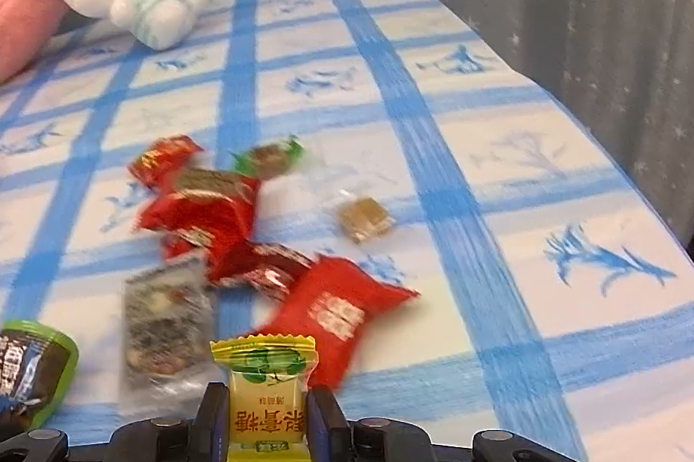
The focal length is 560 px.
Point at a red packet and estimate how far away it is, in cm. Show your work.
Position in the image: (336, 295)
Opposite edges: (298, 280), (360, 335)
Apparent size = √((360 − 298)² + (335 − 280)²) = 83 px
Physical size ≈ 3.4 cm
Depth = focal length × physical size ÷ apparent size = 560 × 3.4 ÷ 83 = 22.9 cm
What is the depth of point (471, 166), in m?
0.30
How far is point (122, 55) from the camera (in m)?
0.57
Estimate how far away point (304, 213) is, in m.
0.30
